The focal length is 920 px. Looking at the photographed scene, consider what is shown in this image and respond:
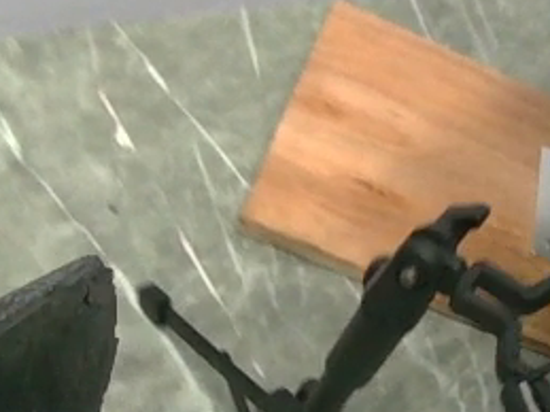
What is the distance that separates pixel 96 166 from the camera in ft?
1.707

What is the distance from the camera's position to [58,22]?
0.573 m

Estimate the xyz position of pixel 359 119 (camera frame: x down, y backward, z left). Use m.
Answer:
(-0.055, -0.583, -0.056)

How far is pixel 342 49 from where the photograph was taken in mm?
621

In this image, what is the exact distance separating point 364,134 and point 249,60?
0.094m

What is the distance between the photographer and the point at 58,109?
0.537 meters

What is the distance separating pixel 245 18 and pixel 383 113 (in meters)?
0.120

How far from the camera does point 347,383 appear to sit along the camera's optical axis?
338 mm

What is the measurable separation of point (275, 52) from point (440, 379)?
0.251 metres

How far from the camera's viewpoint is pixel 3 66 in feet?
1.790

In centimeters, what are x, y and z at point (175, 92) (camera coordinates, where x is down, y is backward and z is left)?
(-6.9, -57.0, 5.8)

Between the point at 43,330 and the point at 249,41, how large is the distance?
51.0cm

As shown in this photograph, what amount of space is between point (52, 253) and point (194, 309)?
75 millimetres

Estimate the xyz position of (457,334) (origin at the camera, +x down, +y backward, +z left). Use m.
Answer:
(0.073, -0.515, -0.105)

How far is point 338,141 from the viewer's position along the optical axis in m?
0.565

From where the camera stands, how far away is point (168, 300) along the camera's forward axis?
0.464 meters

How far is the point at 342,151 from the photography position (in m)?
0.561

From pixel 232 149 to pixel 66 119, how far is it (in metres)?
0.094
